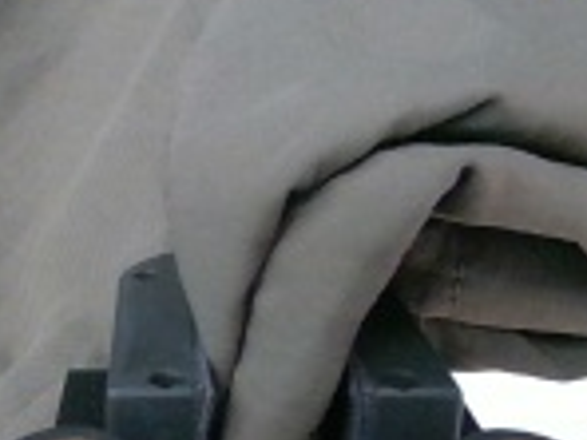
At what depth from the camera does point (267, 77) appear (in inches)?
3.72

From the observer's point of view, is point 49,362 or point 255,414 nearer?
point 255,414

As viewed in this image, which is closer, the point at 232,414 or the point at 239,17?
the point at 232,414

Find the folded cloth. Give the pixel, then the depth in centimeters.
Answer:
(17, 128), 15.3 centimeters

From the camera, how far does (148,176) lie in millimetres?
134

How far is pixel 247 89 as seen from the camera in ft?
0.308

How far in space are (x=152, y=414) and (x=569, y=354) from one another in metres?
0.072

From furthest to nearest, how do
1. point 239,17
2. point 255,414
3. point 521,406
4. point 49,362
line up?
point 521,406 > point 49,362 > point 239,17 > point 255,414

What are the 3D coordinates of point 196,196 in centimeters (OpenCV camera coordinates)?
(-1.0, -0.2, 8.7)

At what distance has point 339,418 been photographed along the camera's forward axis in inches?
3.25

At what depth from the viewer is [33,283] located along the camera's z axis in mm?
136

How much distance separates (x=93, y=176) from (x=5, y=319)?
0.091ft

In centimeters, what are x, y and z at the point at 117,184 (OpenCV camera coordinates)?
(-2.9, -0.6, 13.8)

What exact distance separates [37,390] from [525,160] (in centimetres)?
7.7

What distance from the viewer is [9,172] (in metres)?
0.148

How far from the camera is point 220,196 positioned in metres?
0.085

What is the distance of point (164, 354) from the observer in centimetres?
8.0

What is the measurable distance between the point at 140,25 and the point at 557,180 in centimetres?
9.2
